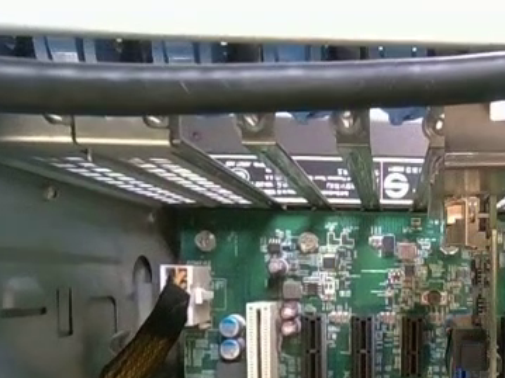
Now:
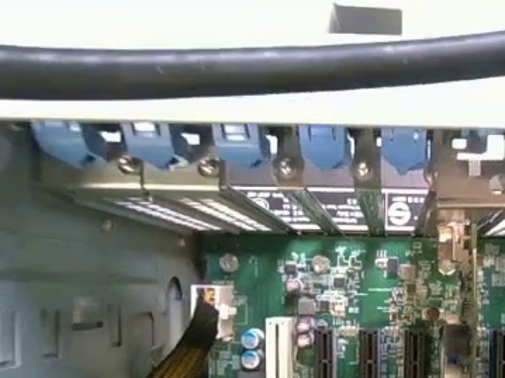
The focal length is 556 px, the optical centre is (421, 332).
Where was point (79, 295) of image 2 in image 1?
[12, 276]
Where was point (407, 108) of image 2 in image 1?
[398, 19]
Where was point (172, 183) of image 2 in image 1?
[111, 136]
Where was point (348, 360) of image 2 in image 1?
[339, 349]
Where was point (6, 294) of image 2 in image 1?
out of view
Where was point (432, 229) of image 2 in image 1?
[435, 204]
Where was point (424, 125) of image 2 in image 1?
[421, 42]
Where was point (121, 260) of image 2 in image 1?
[71, 235]
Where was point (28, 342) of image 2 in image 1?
out of view
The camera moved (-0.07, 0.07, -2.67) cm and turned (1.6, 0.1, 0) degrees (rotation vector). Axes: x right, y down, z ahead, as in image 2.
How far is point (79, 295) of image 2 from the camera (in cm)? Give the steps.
In image 1: (12, 276)
Lens distortion: too large to triangulate
Estimated depth ≈ 16.6 cm
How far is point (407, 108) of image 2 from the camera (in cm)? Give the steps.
In image 1: (398, 19)
Lens distortion: small
Without the rotation = (398, 19) rotated by (-1.6, -0.1, 0) degrees = (397, 39)
Parallax in y = 39 - 108 = -69 px
Pixels from centre = 39 - 332 = -293 px
Depth = (focal length * move down - pixels from centre * move ahead) / parallax = (556 * 0.07 - (-293) * (-2.67)) / (-69) = (38.92 - 782.31) / (-69) = -743.39 / (-69) = 10.8 cm
